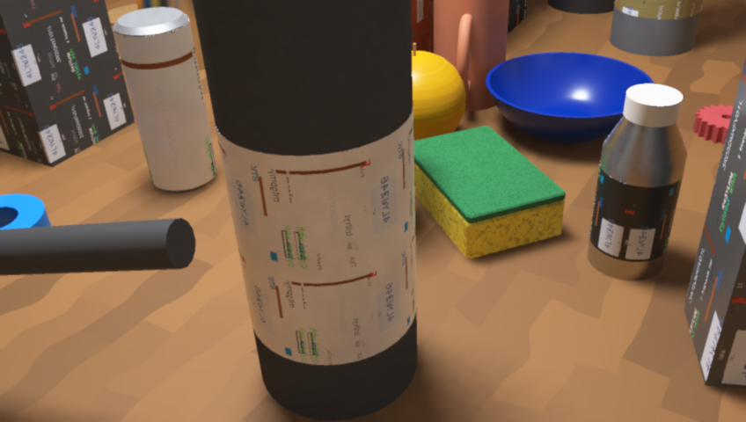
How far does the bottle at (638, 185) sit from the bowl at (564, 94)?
265 millimeters
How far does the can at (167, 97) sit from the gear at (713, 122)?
436 millimeters
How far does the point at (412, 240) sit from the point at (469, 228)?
125 millimeters
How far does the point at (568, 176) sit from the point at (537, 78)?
141 millimeters
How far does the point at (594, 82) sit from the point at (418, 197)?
230 millimeters
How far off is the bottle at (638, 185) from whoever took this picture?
413 millimeters
